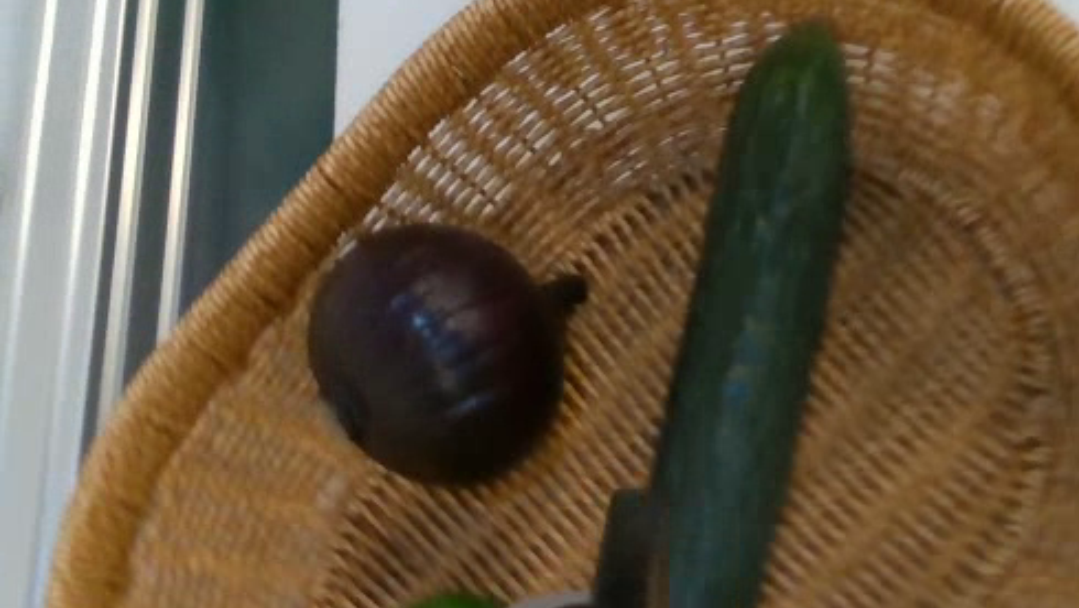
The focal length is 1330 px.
[request] To grasp the onion near (437, 351), what opening width is needed? Use a full sentence.
[reply] A gripper closing on the onion near (437, 351) needs an opening of about 75 millimetres.
[request] Judging from the image, how far is the onion near (437, 351) from the cucumber near (749, 342)? Use a full sentence.
[reply] Measured point to point, the onion near (437, 351) and the cucumber near (749, 342) are 87 millimetres apart.
